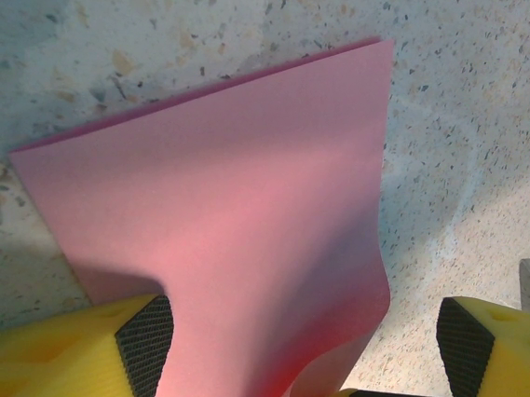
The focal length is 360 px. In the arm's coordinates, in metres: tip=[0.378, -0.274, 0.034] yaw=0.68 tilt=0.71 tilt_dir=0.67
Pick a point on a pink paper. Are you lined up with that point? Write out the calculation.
Pink paper: at (228, 201)
Where the gripper would land, going straight down: (253, 266)
Offset right in the picture ~ -0.007 m
Offset up in the picture ~ 0.025 m
Picture right, in the arm's axes = (cos(yaw), sin(yaw)) = (cos(0.68), sin(0.68)) = (0.778, 0.629)
Picture up, in the arm's axes = (-sin(yaw), cos(yaw)) = (-0.629, 0.778)
Move = offset right * picture right + offset up * picture up = -0.007 * (0.778, 0.629) + 0.025 * (-0.629, 0.778) = (-0.021, 0.015) m
Goal = tip + move = (0.378, -0.274) + (-0.021, 0.015) = (0.357, -0.259) m
Distance to move = sqrt((-0.021)**2 + 0.015**2) = 0.026 m
Lined up (within 0.02 m)? 0.026 >= 0.02, so no
